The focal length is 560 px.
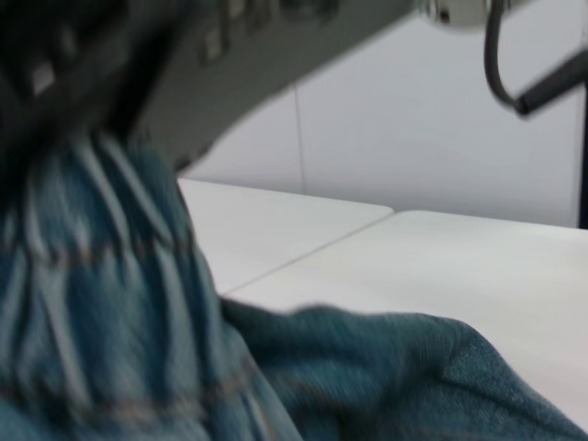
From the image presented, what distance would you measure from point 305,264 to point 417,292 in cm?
12.9

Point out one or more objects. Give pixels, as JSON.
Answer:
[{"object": "shorts", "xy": [386, 368]}, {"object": "elastic waist", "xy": [93, 304]}]

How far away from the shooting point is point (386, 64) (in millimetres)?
715

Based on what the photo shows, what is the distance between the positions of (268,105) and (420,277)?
17.70 inches

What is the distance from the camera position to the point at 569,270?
481 millimetres

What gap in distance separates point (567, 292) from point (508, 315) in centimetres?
6.4

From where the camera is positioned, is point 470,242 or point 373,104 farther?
point 373,104

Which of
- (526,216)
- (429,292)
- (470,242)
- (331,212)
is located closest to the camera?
(429,292)

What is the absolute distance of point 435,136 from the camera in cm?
69.5

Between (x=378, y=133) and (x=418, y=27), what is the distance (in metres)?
0.140

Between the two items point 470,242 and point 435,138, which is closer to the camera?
point 470,242

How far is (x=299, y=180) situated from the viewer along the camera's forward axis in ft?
2.809

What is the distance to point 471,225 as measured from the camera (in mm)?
626

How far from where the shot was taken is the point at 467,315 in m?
0.422

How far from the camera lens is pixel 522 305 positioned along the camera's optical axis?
0.430 meters

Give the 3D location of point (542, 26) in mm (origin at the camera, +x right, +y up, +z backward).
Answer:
(266, 207, -592)

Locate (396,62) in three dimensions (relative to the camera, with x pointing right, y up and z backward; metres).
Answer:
(0.136, 0.202, -0.706)

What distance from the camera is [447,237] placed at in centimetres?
59.2
